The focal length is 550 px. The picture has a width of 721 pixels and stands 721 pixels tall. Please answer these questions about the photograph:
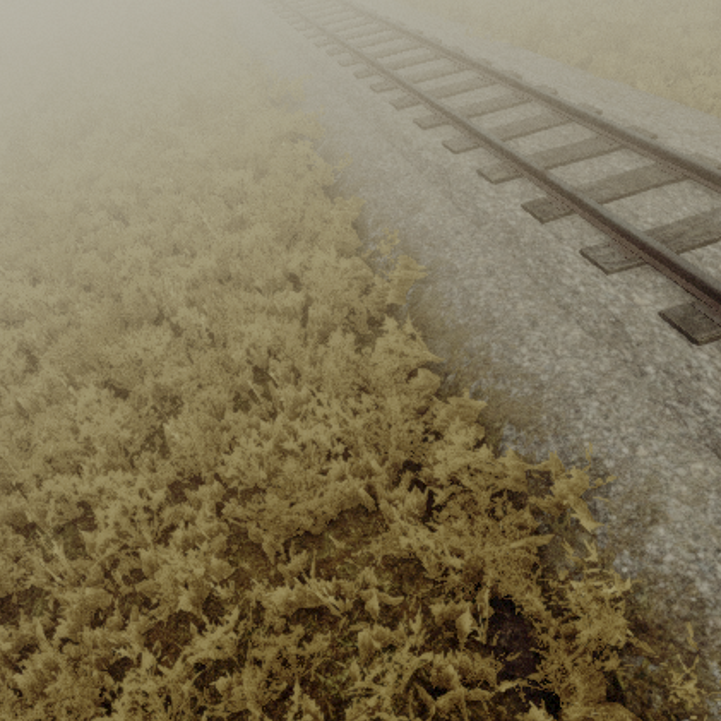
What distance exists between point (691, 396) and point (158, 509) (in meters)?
4.76

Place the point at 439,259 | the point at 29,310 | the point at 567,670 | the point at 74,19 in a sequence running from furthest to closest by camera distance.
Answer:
the point at 74,19
the point at 29,310
the point at 439,259
the point at 567,670

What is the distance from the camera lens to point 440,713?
11.9 ft

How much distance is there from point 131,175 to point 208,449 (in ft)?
24.4

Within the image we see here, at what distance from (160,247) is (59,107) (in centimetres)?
971

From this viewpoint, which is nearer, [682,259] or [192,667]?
[192,667]

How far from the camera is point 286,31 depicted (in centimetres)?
1683

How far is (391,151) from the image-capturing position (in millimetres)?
9234

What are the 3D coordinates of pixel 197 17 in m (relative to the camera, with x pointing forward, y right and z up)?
(22.96, -6.98, 14.60)

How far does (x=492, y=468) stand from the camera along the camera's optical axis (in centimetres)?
462

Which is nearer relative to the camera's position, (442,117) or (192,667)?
(192,667)

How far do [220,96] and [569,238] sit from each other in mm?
11233

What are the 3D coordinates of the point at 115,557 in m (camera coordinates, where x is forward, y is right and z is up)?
(4.54, -2.07, -1.66)

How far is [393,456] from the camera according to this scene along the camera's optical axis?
4.93 metres

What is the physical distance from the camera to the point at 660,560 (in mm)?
3772

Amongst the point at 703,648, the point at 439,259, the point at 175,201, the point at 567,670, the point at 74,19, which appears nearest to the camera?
the point at 703,648

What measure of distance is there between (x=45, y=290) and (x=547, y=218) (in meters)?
6.60

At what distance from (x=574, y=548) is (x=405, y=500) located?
4.33ft

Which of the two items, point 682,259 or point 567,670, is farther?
point 682,259

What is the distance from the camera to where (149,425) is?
18.7 ft

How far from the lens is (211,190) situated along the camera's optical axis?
9.20 m

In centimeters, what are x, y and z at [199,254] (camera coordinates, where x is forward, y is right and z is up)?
(792, -238, 155)

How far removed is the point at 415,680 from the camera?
3830 mm
